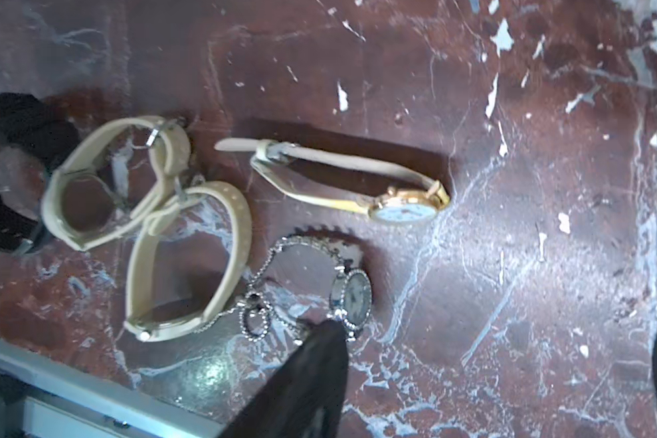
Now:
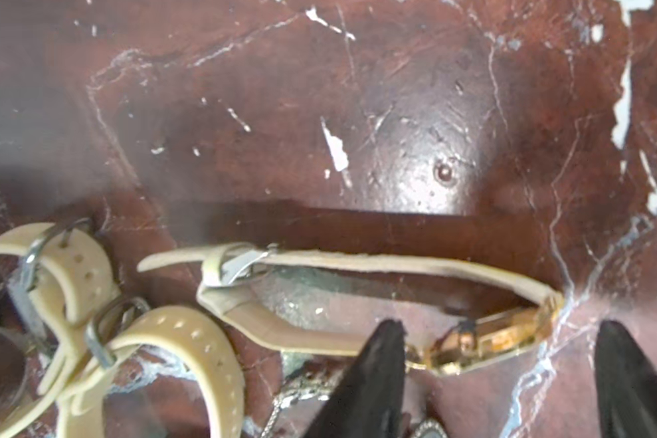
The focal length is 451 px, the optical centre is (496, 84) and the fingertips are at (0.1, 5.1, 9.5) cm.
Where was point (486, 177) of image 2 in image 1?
[420, 124]
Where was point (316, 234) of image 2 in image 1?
[321, 143]
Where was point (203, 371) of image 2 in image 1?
[235, 218]
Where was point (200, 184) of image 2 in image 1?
[260, 107]
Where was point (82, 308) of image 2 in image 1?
[172, 168]
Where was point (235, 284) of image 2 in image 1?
[271, 162]
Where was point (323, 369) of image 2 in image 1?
[306, 234]
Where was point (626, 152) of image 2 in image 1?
[491, 120]
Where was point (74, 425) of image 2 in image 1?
[145, 242]
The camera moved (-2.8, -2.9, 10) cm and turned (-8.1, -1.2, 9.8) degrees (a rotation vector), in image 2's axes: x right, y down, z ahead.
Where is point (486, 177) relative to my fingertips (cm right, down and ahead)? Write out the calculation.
In image 1: (420, 124)
Lens distortion: small
With the camera's turn undone = (420, 124) rotated by (8.1, 1.2, -9.8) degrees = (432, 72)
Parallax in y = 72 - 177 = -105 px
Pixels from centre = 72 - 84 = -12 px
Depth = (focal length * move down - pixels from centre * move ahead) / parallax = (451 * (-2.9) - (-12) * 10) / (-105) = (-1307.9 - (-120)) / (-105) = -1187.9 / (-105) = 11.3 cm
Right of the camera = (x - centre x) * depth / focal length = (486 - 496) * 11.3 / 451 = -0.3 cm
Down from the camera = (y - centre y) * depth / focal length = (177 - 84) * 11.3 / 451 = 2.3 cm
Offset = (right, down, depth) - fingertips = (-0.3, 2.3, 11.3) - (0.1, 5.1, 9.5) = (-0.4, -2.8, 1.8) cm
Would the fingertips close on that exact spot? no
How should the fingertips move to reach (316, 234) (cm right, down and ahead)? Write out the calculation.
In image 1: (321, 143)
Lens distortion: small
With the camera's turn undone = (321, 143) rotated by (8.1, 1.2, -9.8) degrees = (341, 106)
Parallax in y = 106 - 234 = -128 px
Pixels from centre = 106 - 84 = 22 px
Depth = (focal length * move down - pixels from centre * move ahead) / parallax = (451 * (-2.9) - 22 * 10) / (-128) = (-1307.9 - 220) / (-128) = -1527.9 / (-128) = 11.9 cm
Right of the camera ≈ -4.8 cm
Down from the camera ≈ 3.7 cm
Offset = (right, down, depth) - fingertips = (-4.8, 3.7, 11.9) - (0.1, 5.1, 9.5) = (-4.9, -1.4, 2.4) cm
Would the fingertips close on that exact spot? no
